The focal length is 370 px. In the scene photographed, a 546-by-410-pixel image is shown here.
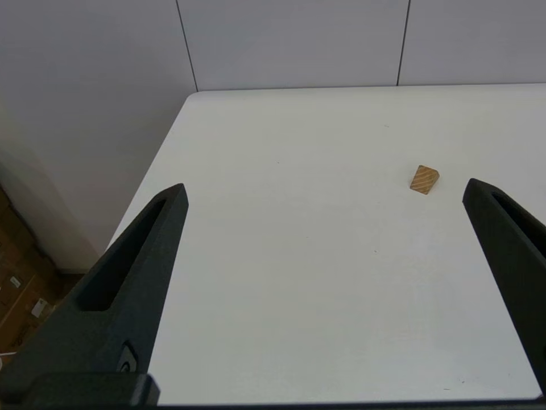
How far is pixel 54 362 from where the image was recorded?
6.6cm

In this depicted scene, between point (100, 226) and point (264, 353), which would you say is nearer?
point (264, 353)

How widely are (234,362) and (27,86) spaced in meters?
0.743

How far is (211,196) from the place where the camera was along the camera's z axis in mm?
495

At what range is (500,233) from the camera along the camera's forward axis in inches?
3.87

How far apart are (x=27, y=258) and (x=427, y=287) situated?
4.076ft

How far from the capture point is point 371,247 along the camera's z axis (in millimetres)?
408

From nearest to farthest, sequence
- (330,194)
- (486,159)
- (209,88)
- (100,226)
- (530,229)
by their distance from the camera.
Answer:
1. (530,229)
2. (330,194)
3. (486,159)
4. (209,88)
5. (100,226)

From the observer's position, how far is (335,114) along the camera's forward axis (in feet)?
2.085

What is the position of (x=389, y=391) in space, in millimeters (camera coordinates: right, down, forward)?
(97, 154, 293)

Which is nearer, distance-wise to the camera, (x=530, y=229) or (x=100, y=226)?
(x=530, y=229)

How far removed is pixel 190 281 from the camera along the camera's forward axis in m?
0.395

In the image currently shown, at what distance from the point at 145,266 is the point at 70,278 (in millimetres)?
1490

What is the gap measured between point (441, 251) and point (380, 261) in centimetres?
7.1

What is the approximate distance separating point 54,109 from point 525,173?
0.886m

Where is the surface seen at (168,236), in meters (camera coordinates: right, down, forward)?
(-0.029, 0.009, 0.104)

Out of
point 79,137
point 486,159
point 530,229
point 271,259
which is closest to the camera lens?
point 530,229

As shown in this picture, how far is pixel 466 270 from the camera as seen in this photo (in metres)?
0.374

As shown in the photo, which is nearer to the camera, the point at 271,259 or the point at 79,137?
the point at 271,259

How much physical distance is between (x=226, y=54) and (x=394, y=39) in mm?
311

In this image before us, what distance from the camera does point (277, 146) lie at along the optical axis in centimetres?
57.7

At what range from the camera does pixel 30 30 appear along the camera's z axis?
0.697 meters

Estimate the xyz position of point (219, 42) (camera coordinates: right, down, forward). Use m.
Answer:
(-0.095, -0.296, 0.680)
